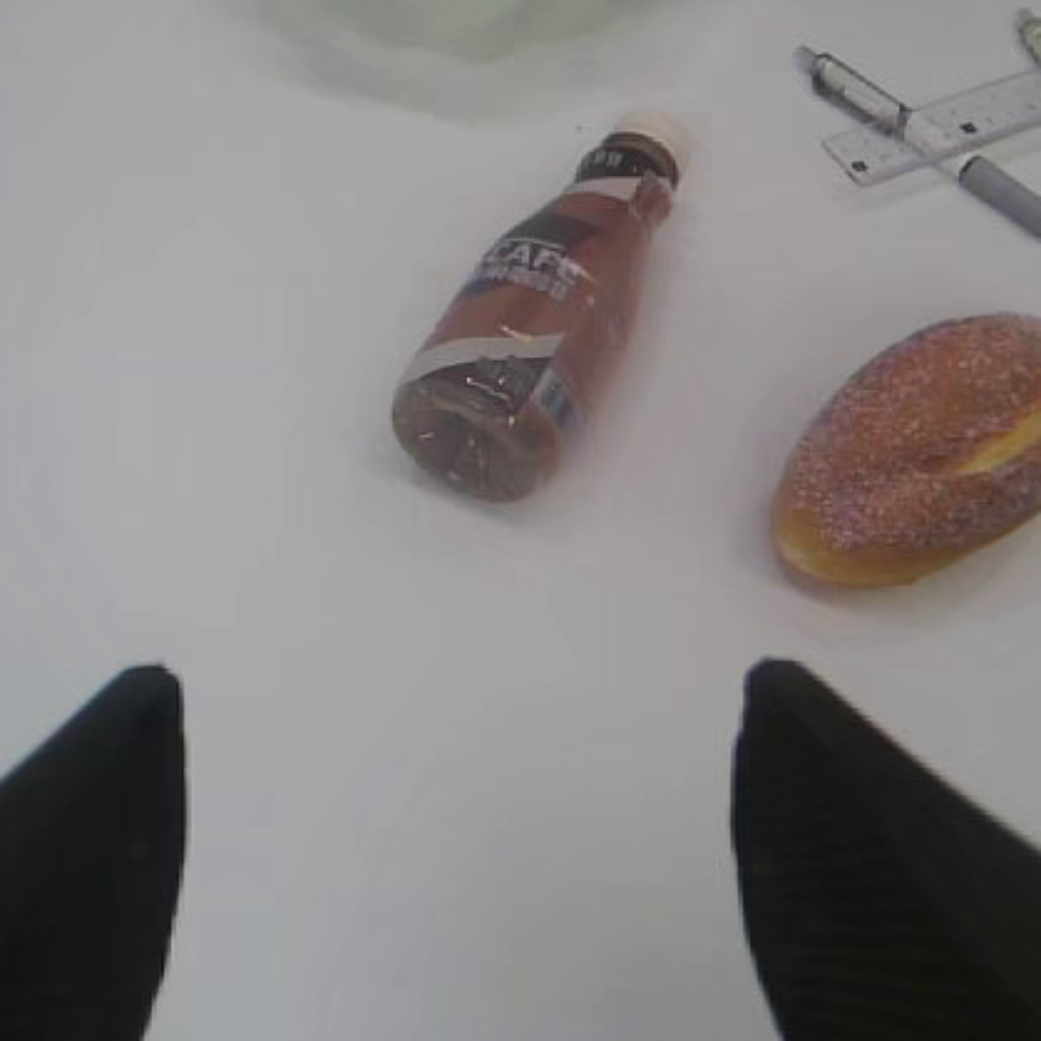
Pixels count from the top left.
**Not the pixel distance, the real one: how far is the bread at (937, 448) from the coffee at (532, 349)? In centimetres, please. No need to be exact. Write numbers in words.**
twelve centimetres

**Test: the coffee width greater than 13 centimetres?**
no

